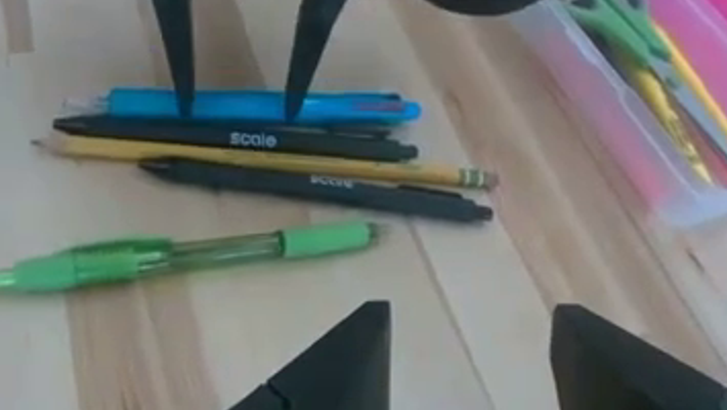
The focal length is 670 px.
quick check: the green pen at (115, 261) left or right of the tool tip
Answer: Left.
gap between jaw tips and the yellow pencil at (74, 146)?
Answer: Approx. 194 mm.
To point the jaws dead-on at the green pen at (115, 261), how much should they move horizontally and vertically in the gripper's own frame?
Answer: Left 107 mm; down 34 mm.
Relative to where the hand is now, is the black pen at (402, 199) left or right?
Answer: Left.
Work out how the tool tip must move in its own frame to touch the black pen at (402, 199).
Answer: Left 14 mm; down 36 mm; forward 167 mm.
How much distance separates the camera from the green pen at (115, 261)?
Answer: Approx. 216 mm.
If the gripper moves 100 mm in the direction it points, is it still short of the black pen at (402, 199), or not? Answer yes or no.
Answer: Yes.
